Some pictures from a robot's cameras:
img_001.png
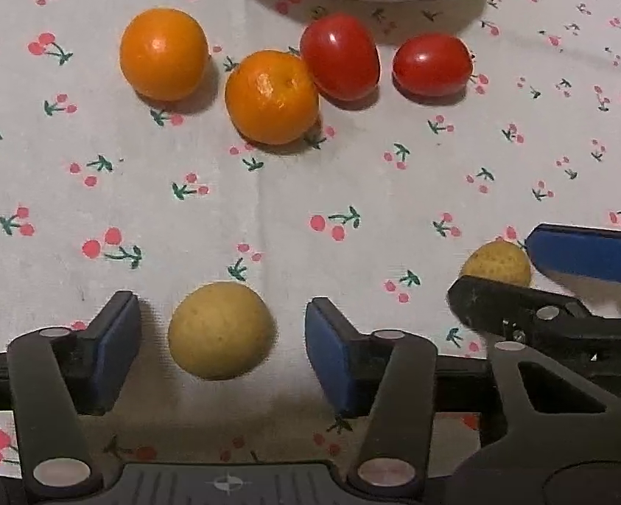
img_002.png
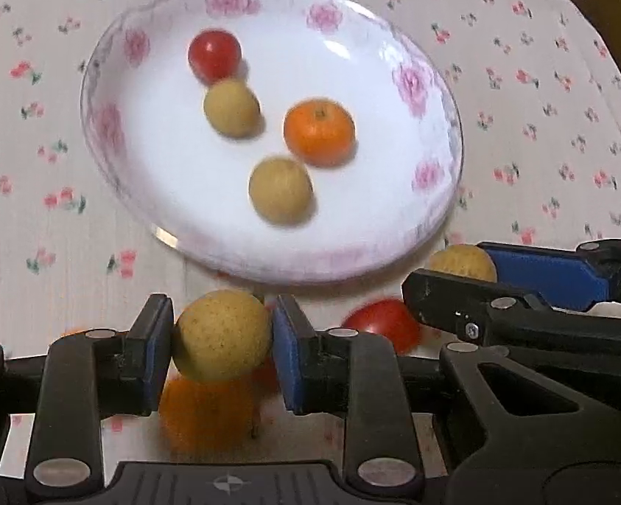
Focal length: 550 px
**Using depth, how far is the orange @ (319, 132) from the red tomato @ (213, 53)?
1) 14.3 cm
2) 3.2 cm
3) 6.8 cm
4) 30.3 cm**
3

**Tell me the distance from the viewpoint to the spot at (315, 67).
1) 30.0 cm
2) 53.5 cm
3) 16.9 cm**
1

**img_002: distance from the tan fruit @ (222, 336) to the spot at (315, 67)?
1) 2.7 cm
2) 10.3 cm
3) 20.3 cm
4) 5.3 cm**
3

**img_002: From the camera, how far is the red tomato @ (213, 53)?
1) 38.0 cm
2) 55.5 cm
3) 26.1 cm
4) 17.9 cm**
3

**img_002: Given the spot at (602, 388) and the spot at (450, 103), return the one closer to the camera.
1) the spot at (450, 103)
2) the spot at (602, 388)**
2

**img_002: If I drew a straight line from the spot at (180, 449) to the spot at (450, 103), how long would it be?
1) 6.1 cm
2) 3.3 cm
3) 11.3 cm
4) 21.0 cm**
4

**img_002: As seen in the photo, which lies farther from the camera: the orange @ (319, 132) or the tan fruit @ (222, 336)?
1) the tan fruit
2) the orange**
2

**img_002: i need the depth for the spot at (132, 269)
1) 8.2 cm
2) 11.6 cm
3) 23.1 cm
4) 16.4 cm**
3

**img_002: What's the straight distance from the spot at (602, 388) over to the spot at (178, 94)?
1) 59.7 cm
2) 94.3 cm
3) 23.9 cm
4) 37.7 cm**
3

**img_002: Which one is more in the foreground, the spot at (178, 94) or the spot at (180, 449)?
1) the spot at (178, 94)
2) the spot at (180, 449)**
2

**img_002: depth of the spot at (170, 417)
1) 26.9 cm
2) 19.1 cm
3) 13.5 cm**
2

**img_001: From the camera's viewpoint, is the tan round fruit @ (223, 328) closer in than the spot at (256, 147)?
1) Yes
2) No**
1

